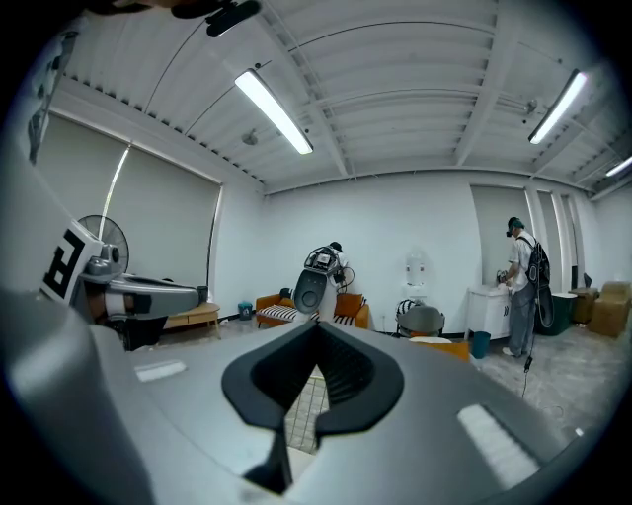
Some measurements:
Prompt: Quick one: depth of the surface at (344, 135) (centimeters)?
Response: 187.4 centimeters.

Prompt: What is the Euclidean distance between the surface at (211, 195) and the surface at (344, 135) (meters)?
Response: They're about 2.601 meters apart.

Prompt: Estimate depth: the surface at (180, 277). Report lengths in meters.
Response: Close to 1.945 meters.

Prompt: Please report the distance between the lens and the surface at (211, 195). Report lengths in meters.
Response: Roughly 2.469 meters from the viewpoint.

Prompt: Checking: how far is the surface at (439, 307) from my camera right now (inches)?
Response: Depth: 72.2 inches.

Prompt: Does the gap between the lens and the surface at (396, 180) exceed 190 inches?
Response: No

